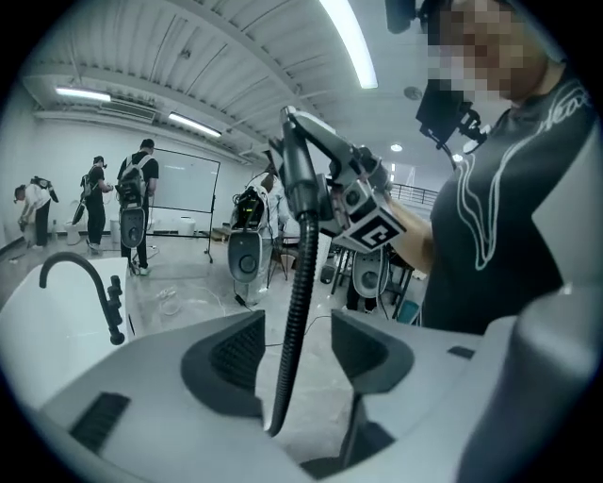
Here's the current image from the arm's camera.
I want to know how far the surface at (252, 142) is from the camera.
(a) 1021 centimeters (b) 308 centimeters (c) 685 centimeters (d) 459 centimeters
(b)
Give the 3D distance separating the surface at (252, 142) and the surface at (205, 184).
(a) 201 centimeters (b) 140 centimeters (c) 414 centimeters (d) 288 centimeters
(a)
What's the distance between the surface at (193, 280) and the surface at (185, 181)?
(a) 146 centimeters (b) 92 centimeters
(a)
Any idea how far the surface at (276, 349) is from the surface at (187, 286)?
(a) 120 centimeters (b) 298 centimeters (c) 76 centimeters (d) 189 centimeters
(a)
depth of the surface at (187, 286)
(a) 132 centimeters (b) 79 centimeters
(a)
Tell me which of the surface at (276, 349) and the surface at (275, 254) is more distant from the lens.
(a) the surface at (276, 349) (b) the surface at (275, 254)
(b)
camera to the surface at (205, 184) distance pls
(a) 190 centimeters (b) 378 centimeters (c) 96 centimeters
(a)
Tell me the distance between the camera and the surface at (193, 280).
(a) 88 centimeters (b) 33 centimeters (c) 146 centimeters (d) 54 centimeters
(c)
